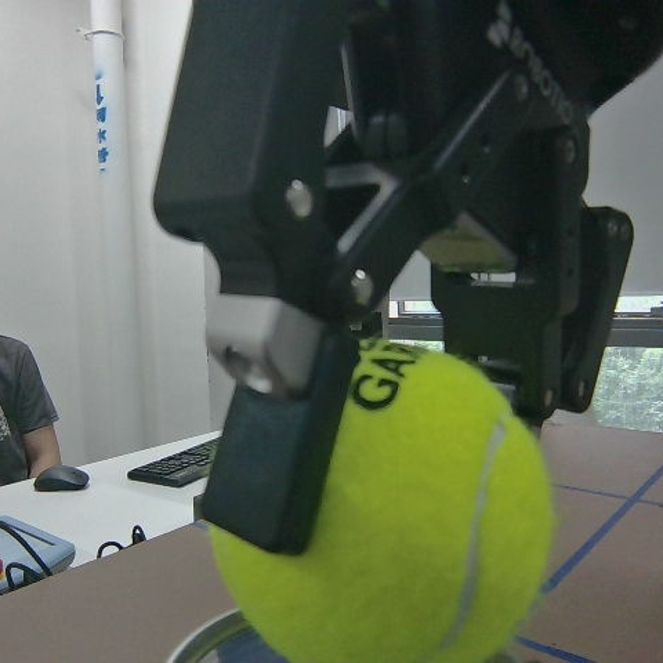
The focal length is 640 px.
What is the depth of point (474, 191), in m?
0.127
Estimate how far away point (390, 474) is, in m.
0.107
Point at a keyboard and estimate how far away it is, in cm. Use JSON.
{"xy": [176, 470], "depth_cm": 130.7}
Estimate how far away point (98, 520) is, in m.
1.080
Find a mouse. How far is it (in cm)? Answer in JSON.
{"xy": [62, 477], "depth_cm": 126.0}
